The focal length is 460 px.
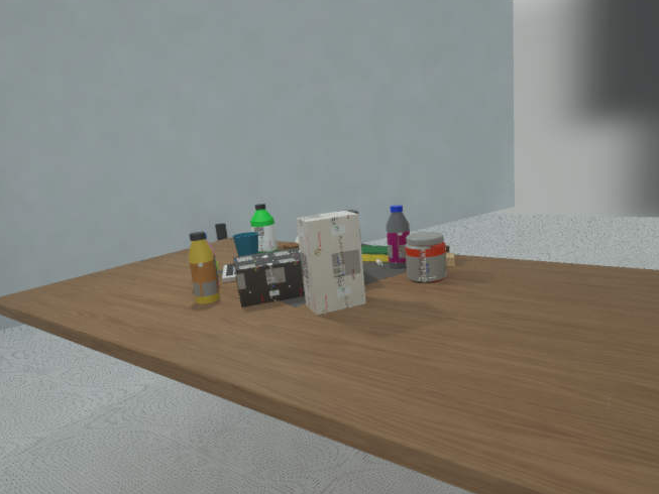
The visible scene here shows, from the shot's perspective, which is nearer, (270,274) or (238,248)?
(270,274)

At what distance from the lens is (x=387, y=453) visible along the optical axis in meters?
0.469

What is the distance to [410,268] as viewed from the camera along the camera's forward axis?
0.953 m

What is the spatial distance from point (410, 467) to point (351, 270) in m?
0.426

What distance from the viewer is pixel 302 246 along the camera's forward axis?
33.24 inches

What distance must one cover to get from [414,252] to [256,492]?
0.885 m

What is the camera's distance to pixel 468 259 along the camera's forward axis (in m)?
1.089

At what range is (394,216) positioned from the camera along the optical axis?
1.056 meters

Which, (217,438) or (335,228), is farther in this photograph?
(217,438)

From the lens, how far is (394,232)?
3.454 feet

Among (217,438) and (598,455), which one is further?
(217,438)

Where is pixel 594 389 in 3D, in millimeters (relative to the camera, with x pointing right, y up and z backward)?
(302, -163, -496)

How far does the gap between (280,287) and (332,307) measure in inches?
5.54

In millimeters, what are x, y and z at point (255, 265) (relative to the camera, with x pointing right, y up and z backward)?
(-143, -37, -921)

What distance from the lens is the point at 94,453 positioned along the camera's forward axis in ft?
5.365

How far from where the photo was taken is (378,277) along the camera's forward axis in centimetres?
101.8

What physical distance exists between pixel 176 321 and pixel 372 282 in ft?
1.292
